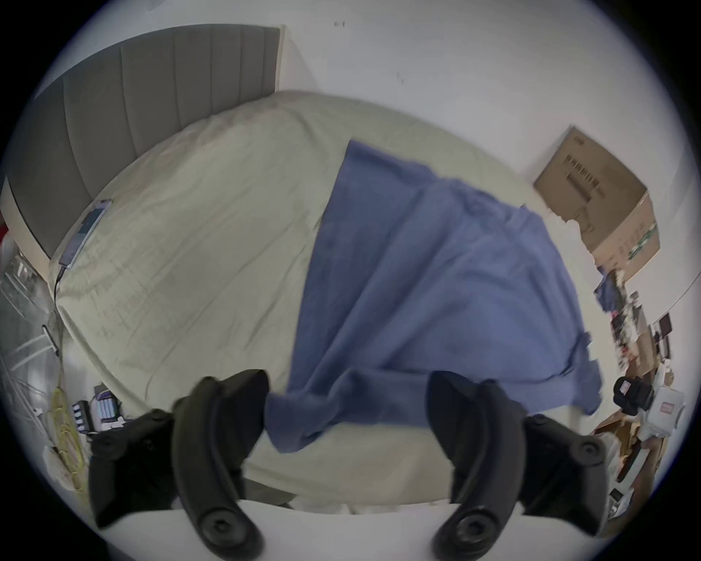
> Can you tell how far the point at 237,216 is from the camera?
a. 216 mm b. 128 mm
a. 216 mm
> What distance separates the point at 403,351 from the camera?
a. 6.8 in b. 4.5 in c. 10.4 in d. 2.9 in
a. 6.8 in
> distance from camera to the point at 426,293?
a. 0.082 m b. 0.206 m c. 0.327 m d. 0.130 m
b. 0.206 m
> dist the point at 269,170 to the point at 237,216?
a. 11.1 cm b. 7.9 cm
a. 11.1 cm
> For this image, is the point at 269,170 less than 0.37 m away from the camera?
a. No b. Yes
b. Yes
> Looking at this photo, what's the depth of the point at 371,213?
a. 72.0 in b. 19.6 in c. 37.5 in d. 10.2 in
d. 10.2 in
